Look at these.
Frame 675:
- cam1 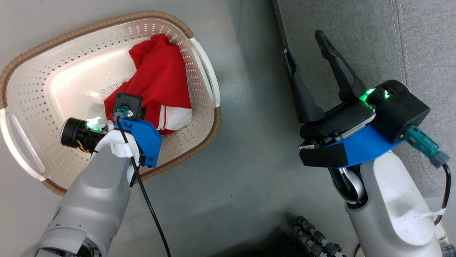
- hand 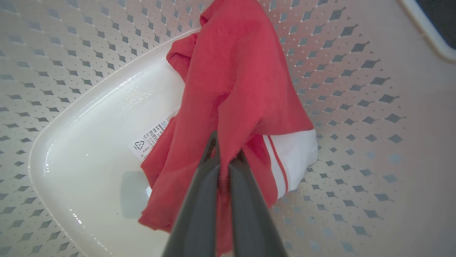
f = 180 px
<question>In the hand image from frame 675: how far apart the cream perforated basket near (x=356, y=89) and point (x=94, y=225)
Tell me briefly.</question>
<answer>Close to 26.4 cm.</answer>
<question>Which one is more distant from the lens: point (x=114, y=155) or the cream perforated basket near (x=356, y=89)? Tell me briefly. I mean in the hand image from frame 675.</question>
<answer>The more distant is point (x=114, y=155).</answer>
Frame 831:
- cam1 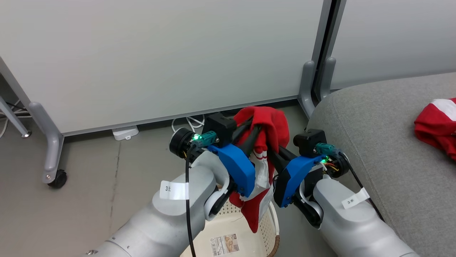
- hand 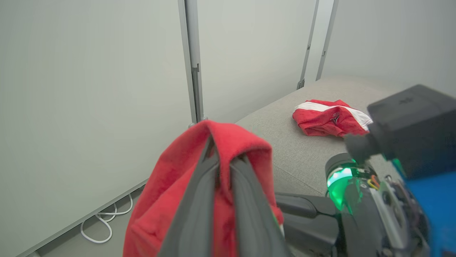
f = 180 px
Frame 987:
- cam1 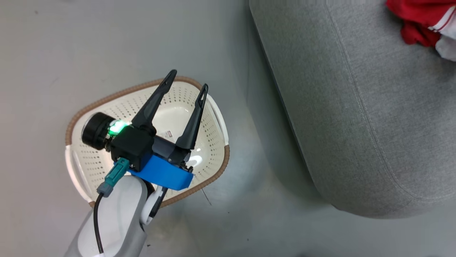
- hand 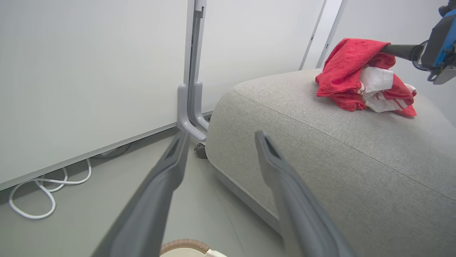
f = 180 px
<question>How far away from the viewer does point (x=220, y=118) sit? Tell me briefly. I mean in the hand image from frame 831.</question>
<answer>95.1 cm from the camera.</answer>
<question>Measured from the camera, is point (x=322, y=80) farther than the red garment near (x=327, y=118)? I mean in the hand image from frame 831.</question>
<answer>yep</answer>
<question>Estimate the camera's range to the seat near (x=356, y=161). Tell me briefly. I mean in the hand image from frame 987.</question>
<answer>26.9 cm or so.</answer>
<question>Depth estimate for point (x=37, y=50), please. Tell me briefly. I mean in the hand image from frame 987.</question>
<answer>The camera is 33.1 cm from point (x=37, y=50).</answer>
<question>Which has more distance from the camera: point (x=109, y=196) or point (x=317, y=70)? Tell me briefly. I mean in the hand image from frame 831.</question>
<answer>Point (x=317, y=70), by depth.</answer>
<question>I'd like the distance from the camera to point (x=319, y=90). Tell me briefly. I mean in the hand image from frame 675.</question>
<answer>The camera is 13.8 cm from point (x=319, y=90).</answer>
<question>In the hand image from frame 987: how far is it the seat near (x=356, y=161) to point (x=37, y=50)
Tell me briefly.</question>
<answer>Estimated: 62.8 cm.</answer>
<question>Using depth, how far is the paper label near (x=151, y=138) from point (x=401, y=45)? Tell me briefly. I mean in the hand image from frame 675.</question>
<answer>The distance is about 20.4 cm.</answer>
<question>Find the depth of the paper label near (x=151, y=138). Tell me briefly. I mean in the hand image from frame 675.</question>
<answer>About 18.5 cm.</answer>
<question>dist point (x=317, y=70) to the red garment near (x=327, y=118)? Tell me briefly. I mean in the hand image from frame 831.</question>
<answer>Looks like 110.6 cm.</answer>
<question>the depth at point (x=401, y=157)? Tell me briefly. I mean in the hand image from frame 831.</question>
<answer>About 7.0 cm.</answer>
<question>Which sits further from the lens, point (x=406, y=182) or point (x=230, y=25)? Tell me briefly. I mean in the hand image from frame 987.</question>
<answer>That would be point (x=230, y=25).</answer>
